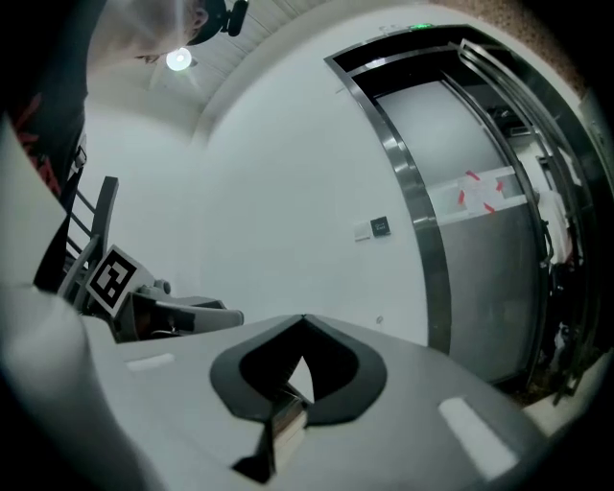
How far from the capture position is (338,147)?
0.84m

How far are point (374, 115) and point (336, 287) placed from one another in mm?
1082

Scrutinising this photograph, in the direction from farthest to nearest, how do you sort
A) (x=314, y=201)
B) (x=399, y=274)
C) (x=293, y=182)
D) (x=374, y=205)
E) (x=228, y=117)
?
(x=228, y=117) > (x=293, y=182) > (x=314, y=201) > (x=374, y=205) > (x=399, y=274)

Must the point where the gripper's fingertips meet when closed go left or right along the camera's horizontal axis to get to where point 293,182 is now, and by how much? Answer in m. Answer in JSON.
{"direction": "left", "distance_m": 0.103}

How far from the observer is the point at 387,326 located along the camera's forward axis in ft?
2.08

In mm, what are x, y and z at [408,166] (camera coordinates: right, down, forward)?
(501, -386, 589)

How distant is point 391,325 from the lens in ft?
2.04

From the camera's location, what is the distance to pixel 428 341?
502 millimetres

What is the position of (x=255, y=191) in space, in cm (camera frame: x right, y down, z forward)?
(-48.5, -48.4, 125.9)

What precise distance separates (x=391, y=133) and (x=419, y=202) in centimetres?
43.4

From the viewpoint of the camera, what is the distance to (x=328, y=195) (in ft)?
2.85

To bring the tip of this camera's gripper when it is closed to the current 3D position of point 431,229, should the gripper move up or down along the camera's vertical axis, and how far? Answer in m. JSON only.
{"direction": "up", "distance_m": 0.115}

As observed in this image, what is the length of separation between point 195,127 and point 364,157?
4366 mm

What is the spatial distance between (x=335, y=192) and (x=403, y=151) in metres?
0.46

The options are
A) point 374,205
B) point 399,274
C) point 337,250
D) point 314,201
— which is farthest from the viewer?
point 314,201

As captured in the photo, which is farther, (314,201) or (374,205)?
(314,201)

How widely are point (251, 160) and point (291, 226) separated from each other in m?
0.96

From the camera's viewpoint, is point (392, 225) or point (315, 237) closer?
point (392, 225)

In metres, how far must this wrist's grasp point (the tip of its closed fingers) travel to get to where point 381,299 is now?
0.72

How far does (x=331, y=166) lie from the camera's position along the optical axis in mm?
864

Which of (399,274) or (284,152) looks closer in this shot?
(399,274)

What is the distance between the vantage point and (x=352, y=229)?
77.7cm

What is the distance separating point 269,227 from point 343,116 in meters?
1.01

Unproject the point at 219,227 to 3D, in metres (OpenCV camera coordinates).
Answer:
(-1.093, -0.193, 1.620)

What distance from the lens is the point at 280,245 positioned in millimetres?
1050

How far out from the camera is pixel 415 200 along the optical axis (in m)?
0.57

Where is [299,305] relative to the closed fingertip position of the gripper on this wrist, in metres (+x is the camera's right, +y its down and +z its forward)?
(-0.048, 0.366, 0.826)
